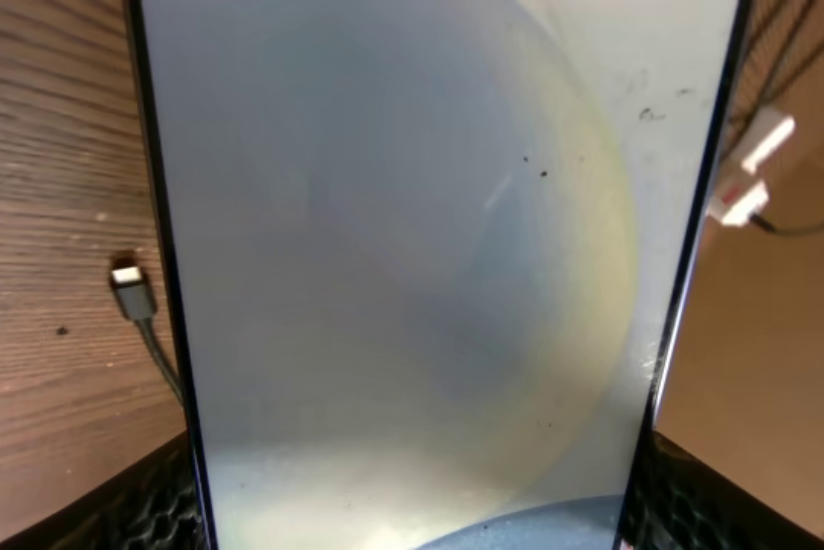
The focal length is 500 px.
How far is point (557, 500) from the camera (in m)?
0.083
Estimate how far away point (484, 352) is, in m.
0.072
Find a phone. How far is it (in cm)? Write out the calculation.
Location: (432, 161)
Edge pixels: (165, 274), (688, 274)
Apparent size = 688 - 165 = 523 px
Actual size ~ 7.2 cm
Depth = focal length * actual size / apparent size = 500 * 7.2 / 523 = 6.9 cm
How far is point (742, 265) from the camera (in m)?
0.789
